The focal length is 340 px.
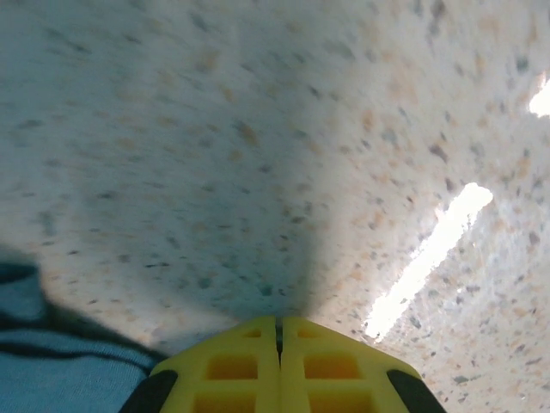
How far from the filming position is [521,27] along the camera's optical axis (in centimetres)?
6.3

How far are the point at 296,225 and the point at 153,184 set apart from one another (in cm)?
3.6

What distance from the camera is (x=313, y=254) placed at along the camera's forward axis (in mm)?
87

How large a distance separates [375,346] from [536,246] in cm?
5.0

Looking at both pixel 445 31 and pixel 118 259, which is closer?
pixel 445 31

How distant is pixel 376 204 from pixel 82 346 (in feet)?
0.315

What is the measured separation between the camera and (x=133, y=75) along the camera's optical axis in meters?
0.071

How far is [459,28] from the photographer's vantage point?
64mm

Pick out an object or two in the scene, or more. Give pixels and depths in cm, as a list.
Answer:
- tabletop [259,129]: 7.4 cm

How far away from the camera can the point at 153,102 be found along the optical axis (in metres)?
0.073

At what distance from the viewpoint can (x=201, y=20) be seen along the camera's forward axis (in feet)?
0.216

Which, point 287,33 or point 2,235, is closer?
point 287,33

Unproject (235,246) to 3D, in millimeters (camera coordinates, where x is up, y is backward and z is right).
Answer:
(-9, -88, -11)

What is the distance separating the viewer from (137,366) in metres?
0.103

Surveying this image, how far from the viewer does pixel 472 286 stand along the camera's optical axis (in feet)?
0.289

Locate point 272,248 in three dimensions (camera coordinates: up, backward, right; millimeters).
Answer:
(-10, -87, -1)
